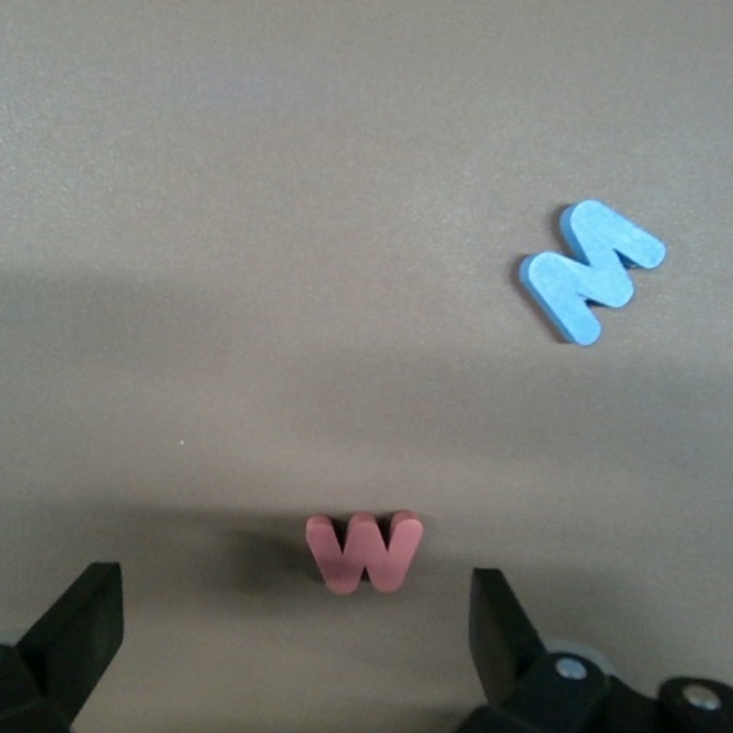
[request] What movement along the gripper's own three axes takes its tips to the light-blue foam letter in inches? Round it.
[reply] You'd move 4 inches right, 4 inches up and 1 inch forward.
